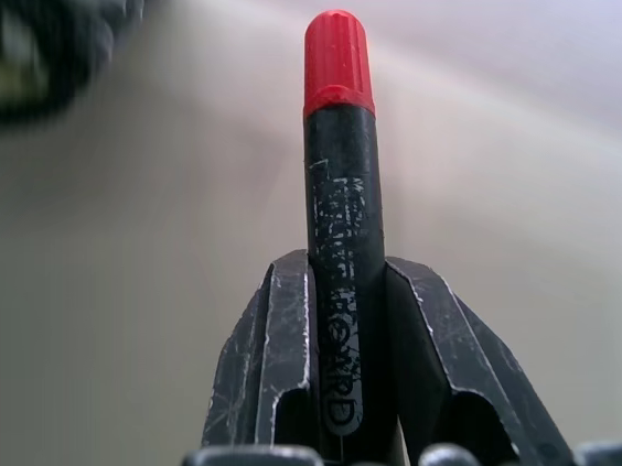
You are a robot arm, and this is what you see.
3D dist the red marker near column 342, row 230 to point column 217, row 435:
4.5 centimeters.
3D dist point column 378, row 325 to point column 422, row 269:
1.3 centimeters.
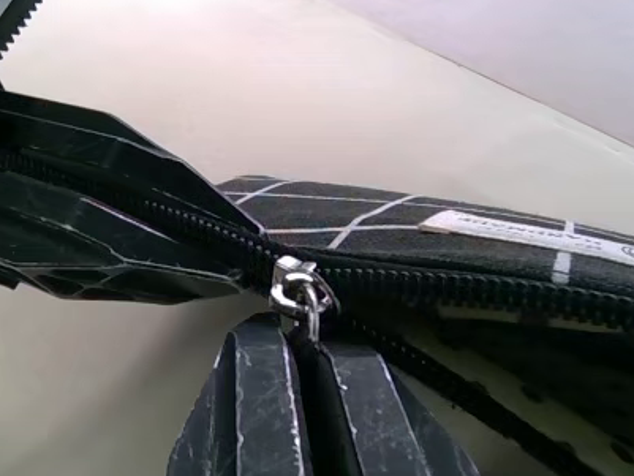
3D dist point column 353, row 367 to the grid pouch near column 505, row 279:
3.2 centimeters.
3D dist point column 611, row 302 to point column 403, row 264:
2.9 centimeters.
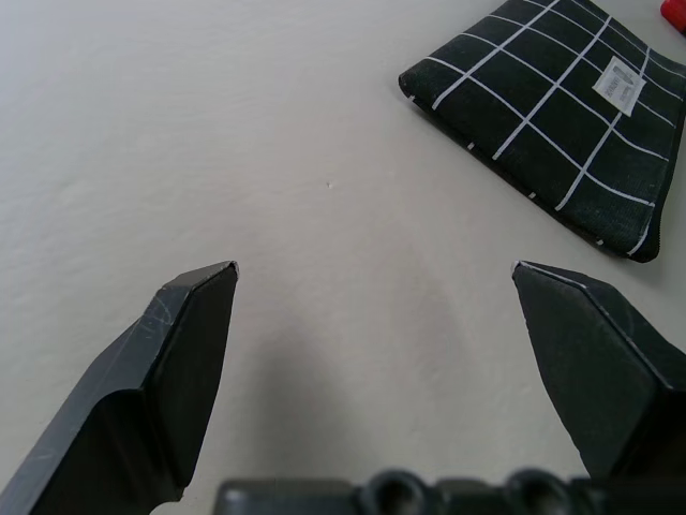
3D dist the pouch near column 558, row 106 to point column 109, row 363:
22.5 centimeters.
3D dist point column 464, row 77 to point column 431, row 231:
8.7 centimeters.
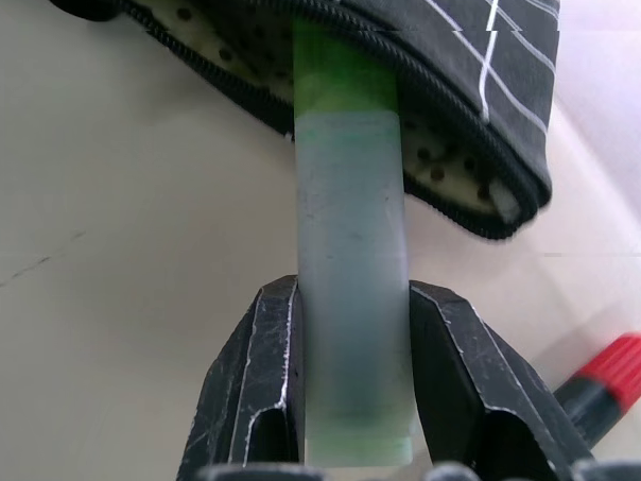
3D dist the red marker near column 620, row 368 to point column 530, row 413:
12.7 centimeters.
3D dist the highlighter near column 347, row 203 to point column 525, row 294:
10.5 centimeters.
